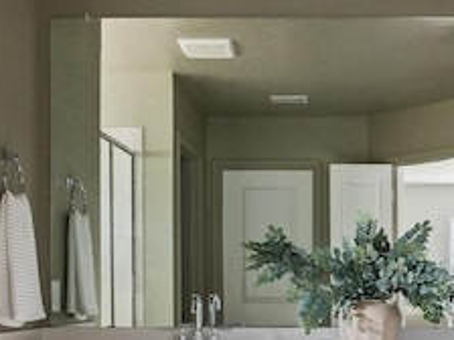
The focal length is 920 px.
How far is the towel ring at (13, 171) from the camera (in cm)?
267.8
